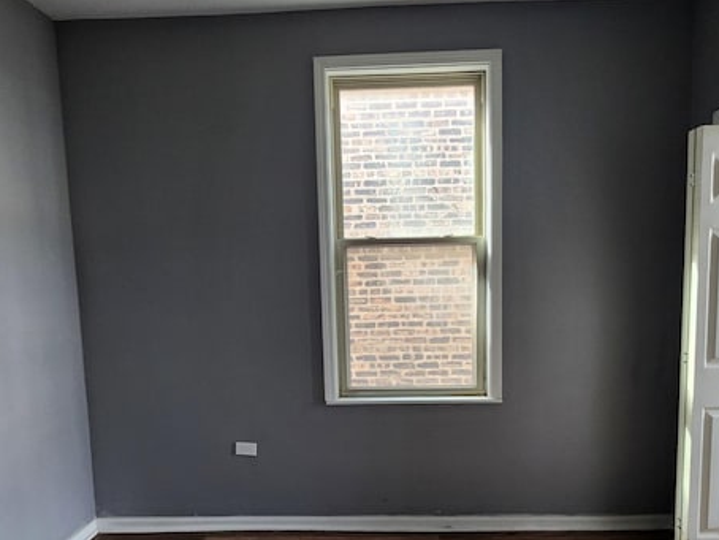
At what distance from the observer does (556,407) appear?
2.58m

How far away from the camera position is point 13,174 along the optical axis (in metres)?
2.39

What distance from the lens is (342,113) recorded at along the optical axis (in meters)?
2.71

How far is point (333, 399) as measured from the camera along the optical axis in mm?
2659

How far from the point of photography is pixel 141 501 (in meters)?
2.75

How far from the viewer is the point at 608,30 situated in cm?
255

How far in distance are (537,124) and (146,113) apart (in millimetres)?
2033

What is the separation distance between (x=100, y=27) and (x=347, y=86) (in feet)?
4.28

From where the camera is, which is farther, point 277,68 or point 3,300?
point 277,68

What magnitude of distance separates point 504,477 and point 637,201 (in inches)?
63.7

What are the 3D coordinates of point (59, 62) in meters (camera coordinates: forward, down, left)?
(2.75, -1.07, 1.56)

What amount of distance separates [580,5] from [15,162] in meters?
2.83

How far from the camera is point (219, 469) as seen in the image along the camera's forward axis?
8.93 ft

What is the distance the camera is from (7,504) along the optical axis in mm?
2173

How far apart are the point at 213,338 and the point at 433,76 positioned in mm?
1813

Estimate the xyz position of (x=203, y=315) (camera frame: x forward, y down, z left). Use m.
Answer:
(2.72, 0.26, 0.85)

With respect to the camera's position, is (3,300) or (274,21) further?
(274,21)

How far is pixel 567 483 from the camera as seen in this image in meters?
2.58

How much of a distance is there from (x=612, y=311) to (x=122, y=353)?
2.66 meters

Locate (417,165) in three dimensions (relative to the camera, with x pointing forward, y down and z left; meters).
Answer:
(2.66, -0.54, -0.31)

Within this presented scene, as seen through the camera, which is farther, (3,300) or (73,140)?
(73,140)
